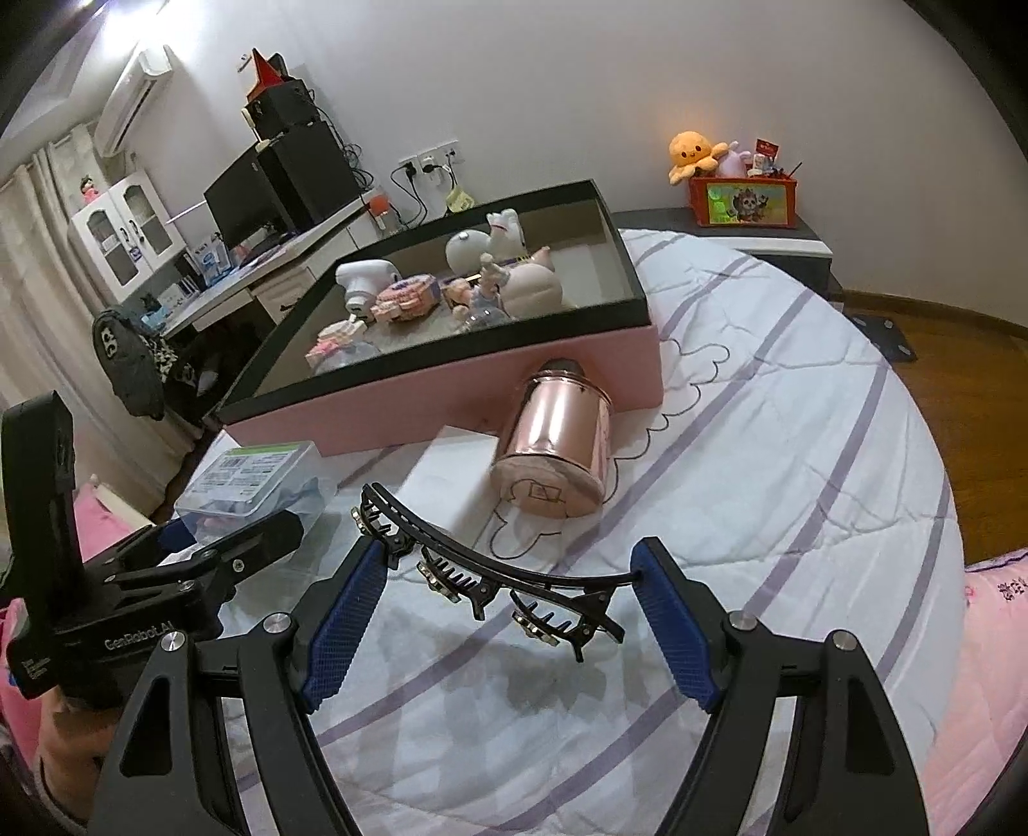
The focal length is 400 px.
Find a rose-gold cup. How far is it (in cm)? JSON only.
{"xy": [554, 451], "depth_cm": 14.1}
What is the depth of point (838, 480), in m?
0.122
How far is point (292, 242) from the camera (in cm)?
106.4
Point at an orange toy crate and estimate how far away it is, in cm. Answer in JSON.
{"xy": [723, 201], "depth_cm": 85.3}
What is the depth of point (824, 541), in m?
0.111
